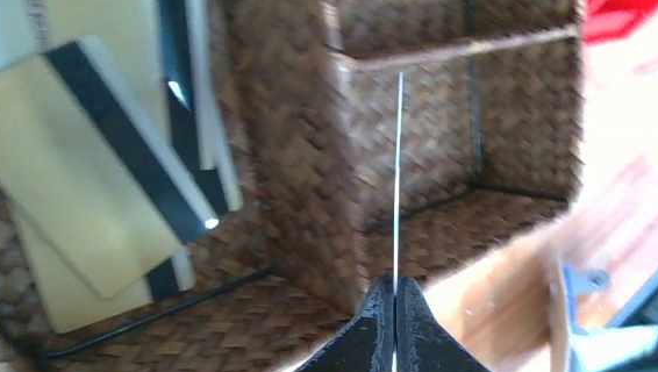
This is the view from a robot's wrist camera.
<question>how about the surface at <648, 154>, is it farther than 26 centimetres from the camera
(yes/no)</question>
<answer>Yes.</answer>
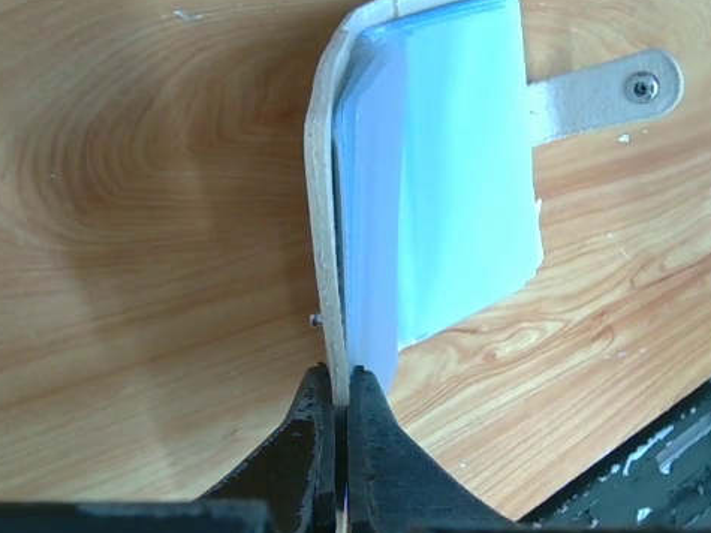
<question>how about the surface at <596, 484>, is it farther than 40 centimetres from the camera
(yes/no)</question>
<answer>No.</answer>
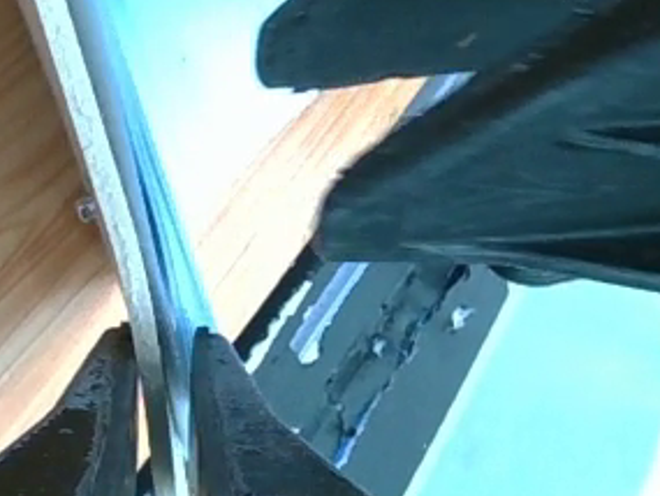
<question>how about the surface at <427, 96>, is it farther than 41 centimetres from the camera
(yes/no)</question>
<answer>No.</answer>
